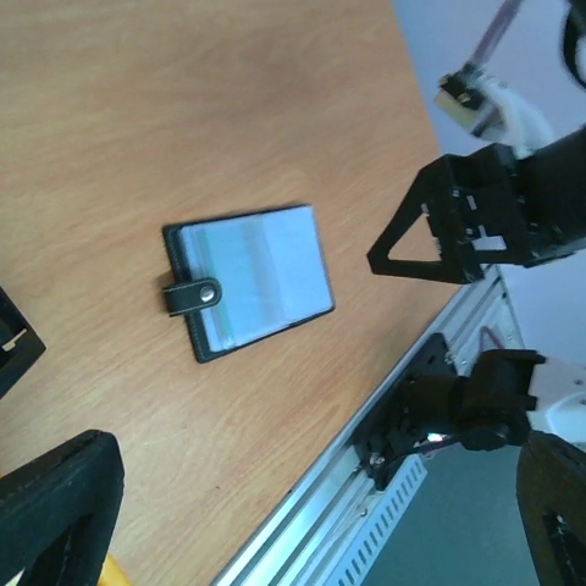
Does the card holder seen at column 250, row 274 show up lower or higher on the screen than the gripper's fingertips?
The card holder seen at column 250, row 274 is higher in the picture.
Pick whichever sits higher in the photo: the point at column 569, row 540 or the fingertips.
The fingertips are higher in the photo.
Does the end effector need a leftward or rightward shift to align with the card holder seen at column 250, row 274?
My answer: left.
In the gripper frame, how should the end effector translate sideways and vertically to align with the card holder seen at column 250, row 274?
You'd move 57 mm to the left and 83 mm down.
